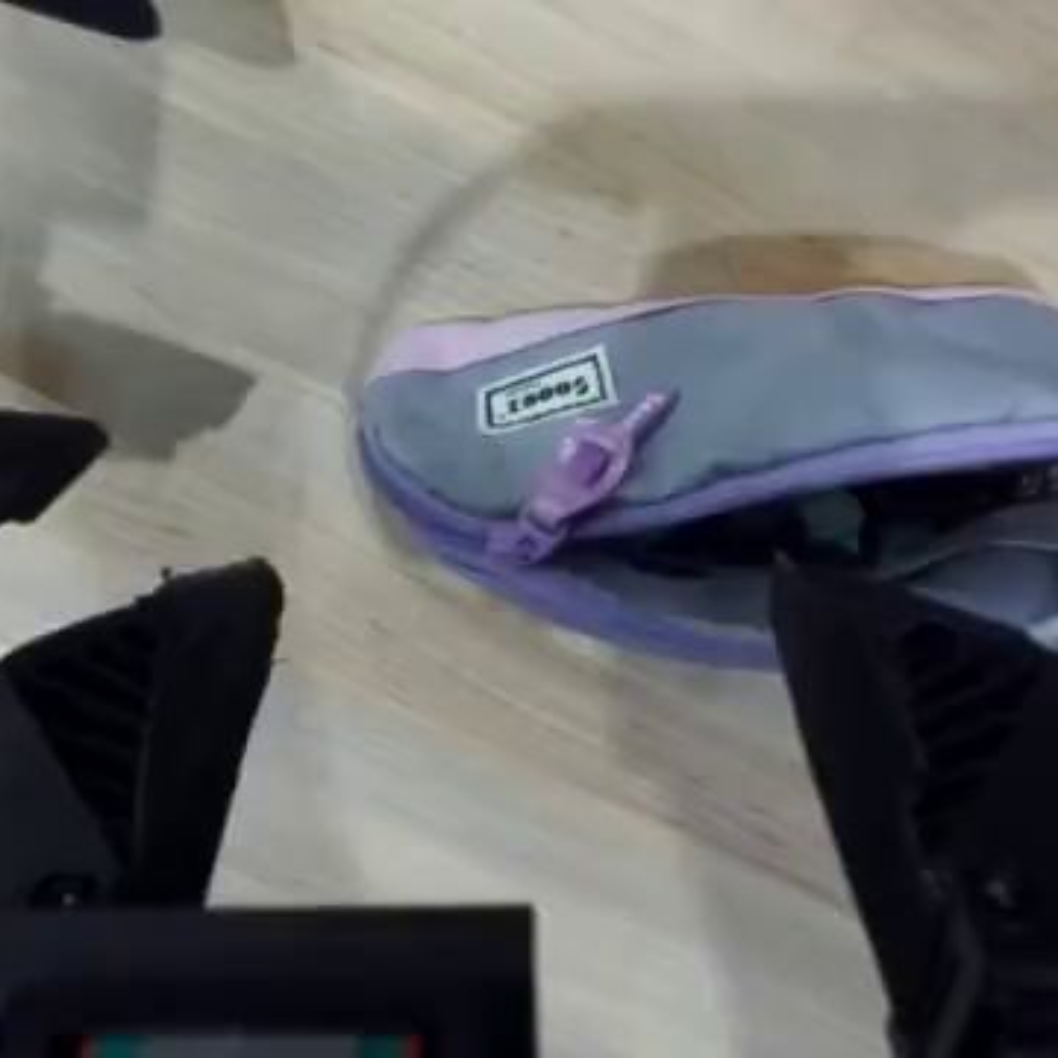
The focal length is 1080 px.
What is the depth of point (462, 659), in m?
0.376
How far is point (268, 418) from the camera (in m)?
0.361
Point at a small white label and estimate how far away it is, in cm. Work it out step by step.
Pixel: (568, 386)
Edge pixels: (477, 409), (608, 374)
Apparent size = √((608 - 477)² + (409 - 374)²) = 136 px
Real size ≈ 3.8 cm
Depth = focal length · real size / apparent size = 1080 · 3.8 / 136 = 30.2 cm
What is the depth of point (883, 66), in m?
0.323
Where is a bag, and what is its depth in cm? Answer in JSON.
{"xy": [633, 451], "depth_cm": 27.0}
